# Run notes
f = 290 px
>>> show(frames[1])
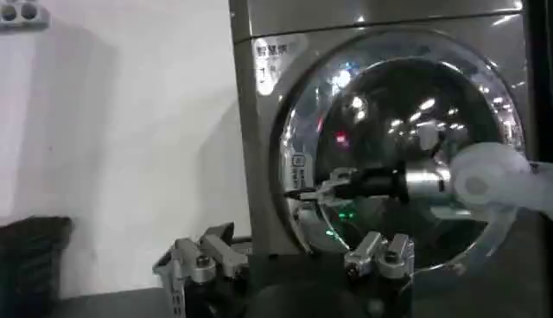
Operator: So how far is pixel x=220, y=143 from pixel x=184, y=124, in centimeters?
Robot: 20.4
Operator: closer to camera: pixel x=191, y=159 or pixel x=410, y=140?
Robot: pixel x=410, y=140
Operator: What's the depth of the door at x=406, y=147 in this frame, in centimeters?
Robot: 63.8
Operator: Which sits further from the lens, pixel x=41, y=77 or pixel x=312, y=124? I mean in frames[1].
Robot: pixel x=41, y=77
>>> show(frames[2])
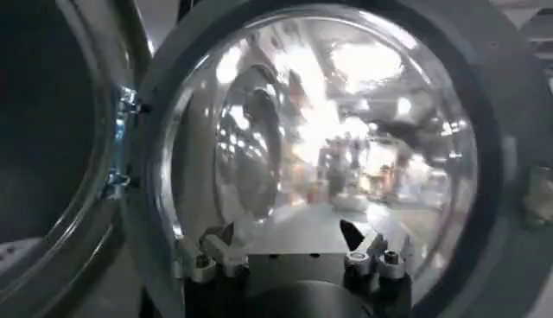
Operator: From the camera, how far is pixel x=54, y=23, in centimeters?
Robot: 33.3
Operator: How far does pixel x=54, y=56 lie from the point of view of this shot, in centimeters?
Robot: 34.2
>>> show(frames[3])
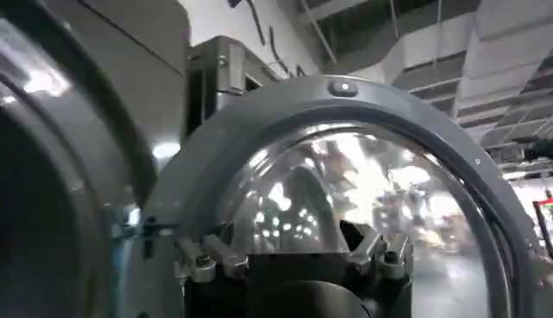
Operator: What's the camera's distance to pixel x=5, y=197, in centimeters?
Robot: 26.8
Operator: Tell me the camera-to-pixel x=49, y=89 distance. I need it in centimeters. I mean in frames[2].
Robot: 34.7
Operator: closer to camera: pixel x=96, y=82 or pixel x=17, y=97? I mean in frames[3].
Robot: pixel x=17, y=97
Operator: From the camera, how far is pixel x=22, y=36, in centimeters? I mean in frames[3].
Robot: 25.7
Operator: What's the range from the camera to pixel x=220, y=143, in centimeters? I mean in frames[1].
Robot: 139.3
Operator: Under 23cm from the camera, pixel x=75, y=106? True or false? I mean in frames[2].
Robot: False.
